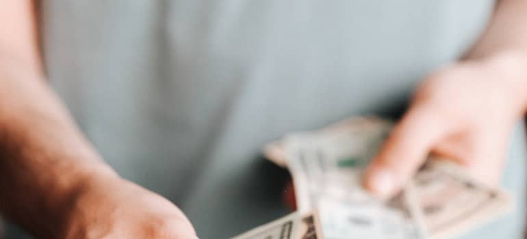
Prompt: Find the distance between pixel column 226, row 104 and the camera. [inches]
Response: 23.5 in.

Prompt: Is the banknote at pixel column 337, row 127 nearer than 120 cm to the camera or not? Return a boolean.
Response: True

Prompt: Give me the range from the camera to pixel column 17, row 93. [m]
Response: 0.556 m.

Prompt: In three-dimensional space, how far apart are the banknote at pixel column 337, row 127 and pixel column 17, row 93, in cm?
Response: 22.5 cm.

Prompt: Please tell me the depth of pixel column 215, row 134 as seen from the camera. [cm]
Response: 60.3 cm.

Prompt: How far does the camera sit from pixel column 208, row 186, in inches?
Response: 24.1 in.

